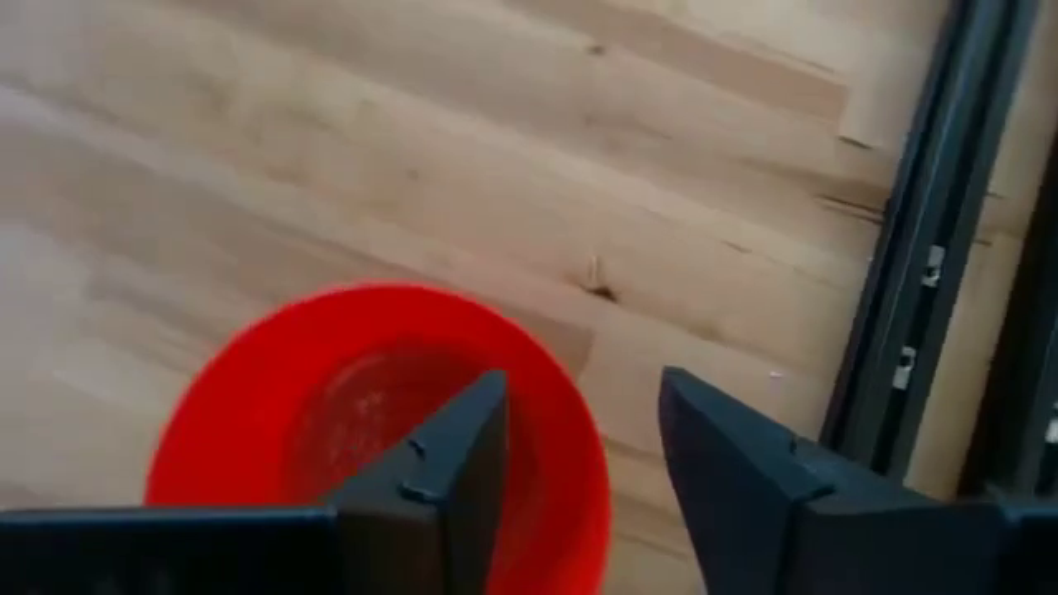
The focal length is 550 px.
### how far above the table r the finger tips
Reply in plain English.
I'd estimate 8 centimeters.

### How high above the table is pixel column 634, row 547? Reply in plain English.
Its height is 0 centimeters.

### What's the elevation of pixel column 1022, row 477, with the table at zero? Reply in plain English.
It's 2 centimeters up.

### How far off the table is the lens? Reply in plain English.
The camera is at 19 centimeters.

